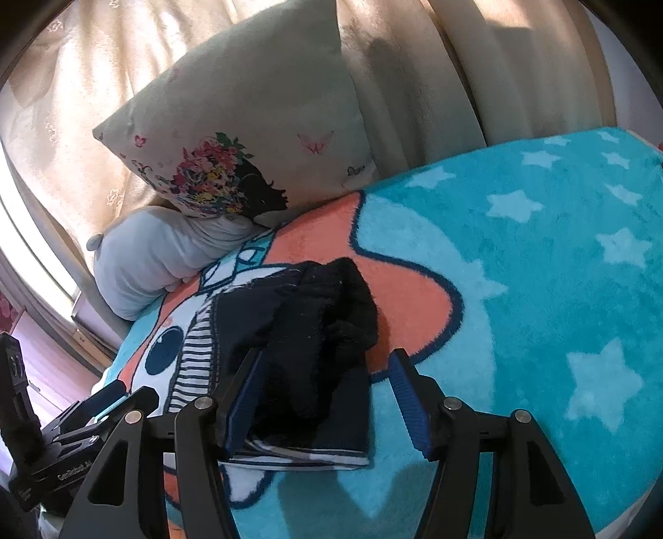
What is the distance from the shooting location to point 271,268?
0.29 metres

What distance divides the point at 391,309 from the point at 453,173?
0.642 feet

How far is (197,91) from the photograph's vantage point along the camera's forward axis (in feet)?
0.61

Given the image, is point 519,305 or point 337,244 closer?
point 519,305

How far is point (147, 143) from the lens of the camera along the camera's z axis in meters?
0.23

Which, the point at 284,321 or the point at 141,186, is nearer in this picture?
the point at 284,321

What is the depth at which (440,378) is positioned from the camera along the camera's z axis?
0.12m

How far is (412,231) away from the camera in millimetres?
222

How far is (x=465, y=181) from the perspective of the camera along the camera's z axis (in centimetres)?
23.4

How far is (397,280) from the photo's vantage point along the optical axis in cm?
19.4

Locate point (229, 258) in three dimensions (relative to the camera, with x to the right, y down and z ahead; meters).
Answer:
(-0.156, -0.042, 0.385)

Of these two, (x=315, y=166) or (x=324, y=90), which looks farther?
(x=315, y=166)

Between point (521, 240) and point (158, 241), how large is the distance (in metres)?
0.47

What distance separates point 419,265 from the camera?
193 millimetres

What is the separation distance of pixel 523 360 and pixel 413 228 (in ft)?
0.51

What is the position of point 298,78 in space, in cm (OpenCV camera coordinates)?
(-2.9, -20.9, 19.5)

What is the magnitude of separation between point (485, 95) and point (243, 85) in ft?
0.99

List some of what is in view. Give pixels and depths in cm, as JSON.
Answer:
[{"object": "pants", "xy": [307, 365], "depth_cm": 12.2}]
